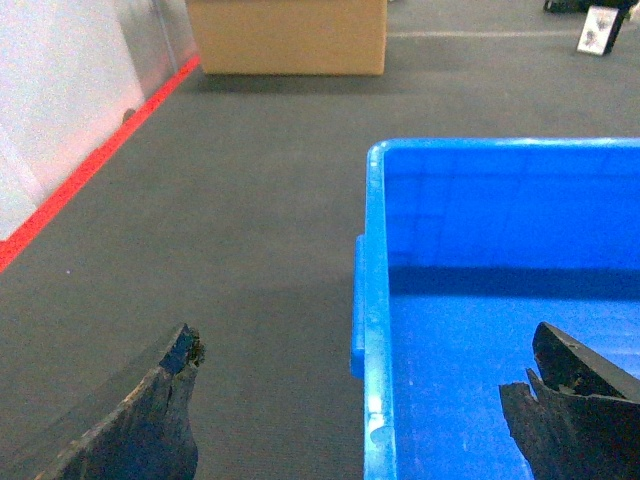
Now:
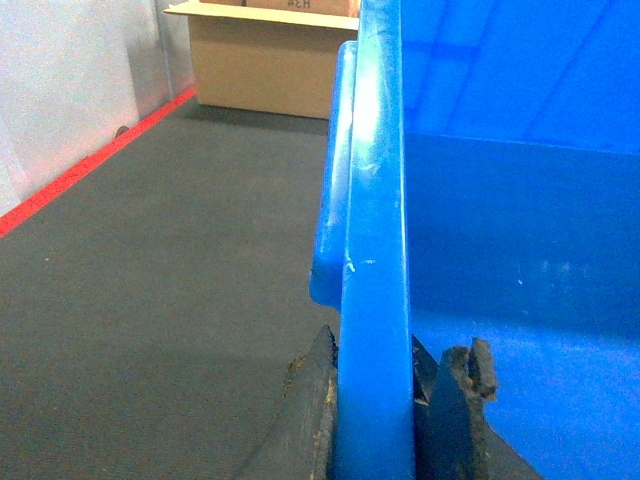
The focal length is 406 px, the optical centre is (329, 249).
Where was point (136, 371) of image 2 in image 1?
hidden
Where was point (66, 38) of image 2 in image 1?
[54, 21]
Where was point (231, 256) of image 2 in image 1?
[256, 249]
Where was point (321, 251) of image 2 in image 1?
moved
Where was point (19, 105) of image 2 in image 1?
[17, 104]
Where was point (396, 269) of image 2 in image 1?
moved
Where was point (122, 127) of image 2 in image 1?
[128, 110]
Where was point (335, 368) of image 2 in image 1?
on the gripper
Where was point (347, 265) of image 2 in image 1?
moved
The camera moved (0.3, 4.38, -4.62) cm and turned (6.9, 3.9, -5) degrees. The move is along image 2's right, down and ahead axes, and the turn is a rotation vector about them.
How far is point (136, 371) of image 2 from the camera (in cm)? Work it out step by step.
Match in image 1: hidden, so can't triangulate
Depth ~ 40.5 cm
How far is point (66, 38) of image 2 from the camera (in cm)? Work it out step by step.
Match in image 1: (54, 21)
Lens distortion: small
Corrected for the turn = (54, 21) rotated by (-6.9, -3.9, 5) degrees = (50, 49)
Disparity in x = 50 - 66 = -16 px
Pixels from centre = 50 - 329 = -279 px
Depth = (focal length * move right - pixels from centre * move ahead) / disparity = (406 * 0.3 - (-279) * (-4.62)) / (-16) = (121.8 - 1288.98) / (-16) = -1167.18 / (-16) = 72.9 cm
